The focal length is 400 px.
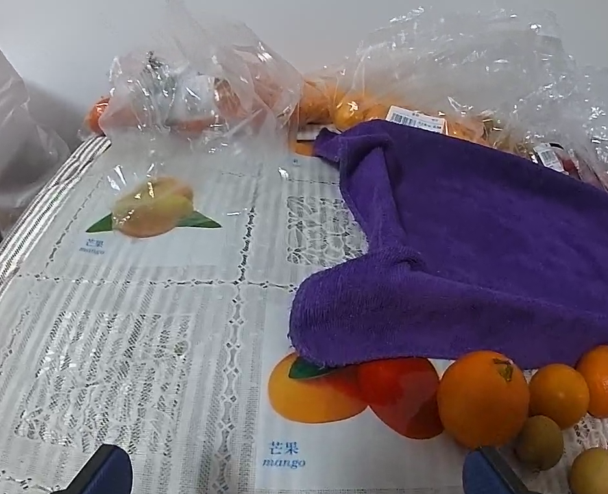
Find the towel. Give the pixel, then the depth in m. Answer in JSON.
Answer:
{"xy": [512, 254], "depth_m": 0.263}

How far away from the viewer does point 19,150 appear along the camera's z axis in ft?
1.177

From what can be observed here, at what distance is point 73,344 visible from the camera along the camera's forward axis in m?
0.171

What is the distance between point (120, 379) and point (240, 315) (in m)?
0.067

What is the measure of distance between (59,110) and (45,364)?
0.450 meters

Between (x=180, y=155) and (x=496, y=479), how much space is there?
294 millimetres

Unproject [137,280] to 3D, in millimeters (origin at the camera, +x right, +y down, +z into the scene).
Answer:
(-92, 15, 208)

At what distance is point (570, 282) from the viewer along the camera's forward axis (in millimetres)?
251

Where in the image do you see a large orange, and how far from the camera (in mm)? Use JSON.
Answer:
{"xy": [482, 396], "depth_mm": 140}

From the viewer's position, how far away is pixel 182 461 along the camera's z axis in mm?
134

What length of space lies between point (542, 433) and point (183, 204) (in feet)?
0.829

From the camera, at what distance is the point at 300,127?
387 mm

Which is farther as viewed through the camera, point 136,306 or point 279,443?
point 136,306

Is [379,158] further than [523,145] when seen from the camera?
No

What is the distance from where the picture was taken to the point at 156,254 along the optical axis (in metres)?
0.227

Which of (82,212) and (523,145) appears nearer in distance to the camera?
(82,212)

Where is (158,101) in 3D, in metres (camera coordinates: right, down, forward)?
(-0.111, -0.119, 0.286)

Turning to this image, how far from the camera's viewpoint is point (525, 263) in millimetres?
258

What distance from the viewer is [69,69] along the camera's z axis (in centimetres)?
43.0
